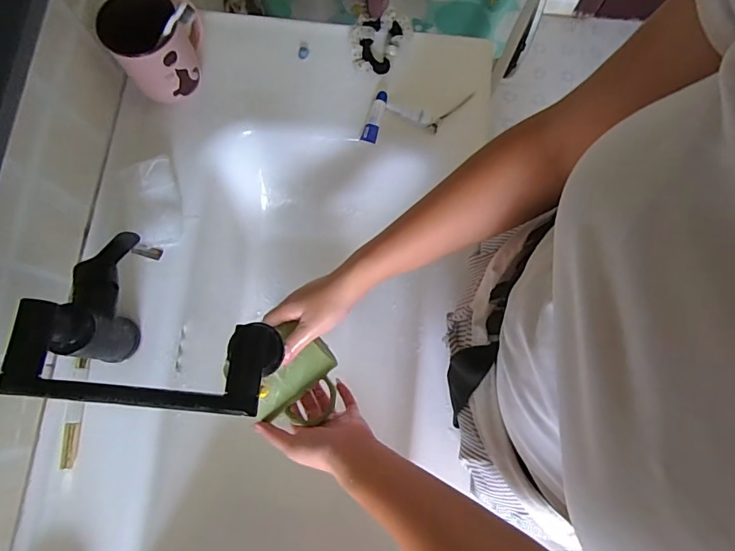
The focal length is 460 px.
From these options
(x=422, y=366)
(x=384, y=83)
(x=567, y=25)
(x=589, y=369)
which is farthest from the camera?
(x=567, y=25)

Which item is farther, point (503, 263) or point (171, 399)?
point (503, 263)

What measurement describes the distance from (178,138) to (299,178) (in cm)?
15.9

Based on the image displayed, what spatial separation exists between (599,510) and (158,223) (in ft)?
1.73

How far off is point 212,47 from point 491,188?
1.447 feet

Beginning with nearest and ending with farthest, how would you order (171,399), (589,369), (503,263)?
(589,369), (171,399), (503,263)

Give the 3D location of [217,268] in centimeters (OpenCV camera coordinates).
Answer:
(-20.1, -1.0, 62.0)

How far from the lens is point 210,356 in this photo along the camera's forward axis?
1.973 feet

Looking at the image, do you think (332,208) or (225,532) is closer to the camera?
(225,532)

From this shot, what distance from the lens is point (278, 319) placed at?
509mm

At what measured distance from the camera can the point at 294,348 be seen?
483 millimetres

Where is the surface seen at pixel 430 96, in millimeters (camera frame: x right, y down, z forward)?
(83, -233, 603)

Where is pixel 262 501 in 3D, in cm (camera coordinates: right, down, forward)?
(-13.8, 29.6, 60.4)

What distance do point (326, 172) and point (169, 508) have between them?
0.46m

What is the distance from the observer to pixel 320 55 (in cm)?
61.8

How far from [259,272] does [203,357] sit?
0.14 meters

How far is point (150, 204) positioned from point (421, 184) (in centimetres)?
34.4

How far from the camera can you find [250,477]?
0.62 meters

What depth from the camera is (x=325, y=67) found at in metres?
0.62

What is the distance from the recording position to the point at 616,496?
0.582 ft

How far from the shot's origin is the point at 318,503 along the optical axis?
0.62 metres

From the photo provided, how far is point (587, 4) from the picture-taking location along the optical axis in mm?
1580

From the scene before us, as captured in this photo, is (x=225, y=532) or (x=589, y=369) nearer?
(x=589, y=369)
